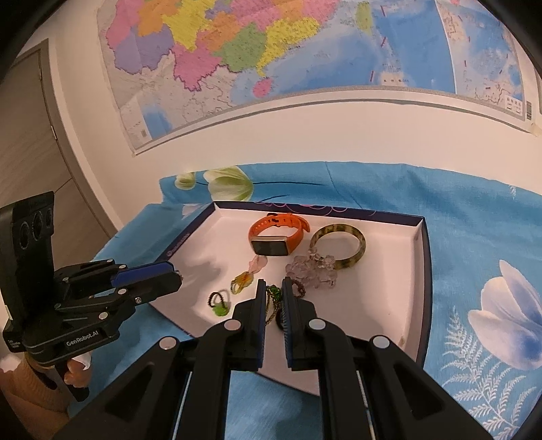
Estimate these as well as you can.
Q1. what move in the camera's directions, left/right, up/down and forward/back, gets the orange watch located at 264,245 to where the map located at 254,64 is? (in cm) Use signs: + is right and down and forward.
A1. -1.7, -26.4, 0.4

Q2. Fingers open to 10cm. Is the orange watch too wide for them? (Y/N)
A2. N.

